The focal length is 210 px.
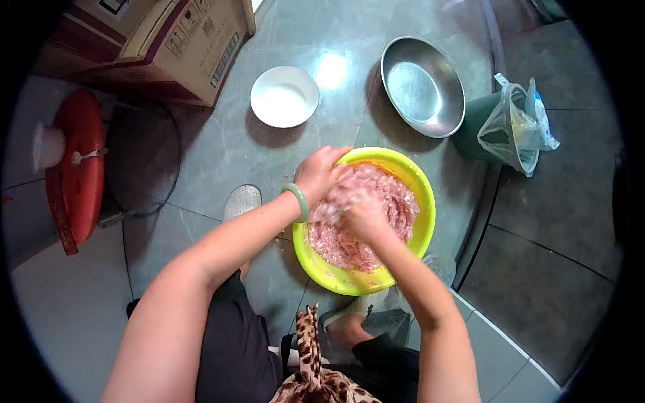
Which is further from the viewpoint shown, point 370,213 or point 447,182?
point 447,182

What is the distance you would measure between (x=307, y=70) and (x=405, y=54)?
297mm

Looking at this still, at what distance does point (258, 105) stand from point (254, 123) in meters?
0.080

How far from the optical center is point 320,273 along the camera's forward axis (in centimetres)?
44.9

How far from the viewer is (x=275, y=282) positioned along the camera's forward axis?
1.865ft

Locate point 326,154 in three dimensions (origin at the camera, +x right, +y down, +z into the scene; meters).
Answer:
(0.023, -0.083, 0.369)

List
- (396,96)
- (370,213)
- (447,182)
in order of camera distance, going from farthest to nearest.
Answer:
1. (447,182)
2. (396,96)
3. (370,213)

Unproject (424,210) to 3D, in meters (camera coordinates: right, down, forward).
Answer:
(0.281, 0.025, 0.472)

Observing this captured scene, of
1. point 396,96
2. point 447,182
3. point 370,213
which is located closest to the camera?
point 370,213

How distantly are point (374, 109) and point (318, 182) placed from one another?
1.034ft

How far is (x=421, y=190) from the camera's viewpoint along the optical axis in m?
0.456

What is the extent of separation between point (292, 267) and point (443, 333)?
1.437 ft

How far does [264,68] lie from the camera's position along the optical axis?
45.0 centimetres

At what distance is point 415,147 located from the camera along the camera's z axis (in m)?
0.552

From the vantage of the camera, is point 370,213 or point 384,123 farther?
point 384,123

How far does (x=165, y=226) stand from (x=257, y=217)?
40.5 cm

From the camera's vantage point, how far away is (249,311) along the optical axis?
0.911 feet

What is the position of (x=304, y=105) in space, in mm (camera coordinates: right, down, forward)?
(-22, -228, 462)

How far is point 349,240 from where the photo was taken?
50.1 cm

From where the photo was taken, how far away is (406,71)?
0.499 m

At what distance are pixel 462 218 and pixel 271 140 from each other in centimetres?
71.8

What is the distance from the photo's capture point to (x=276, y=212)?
30.8cm
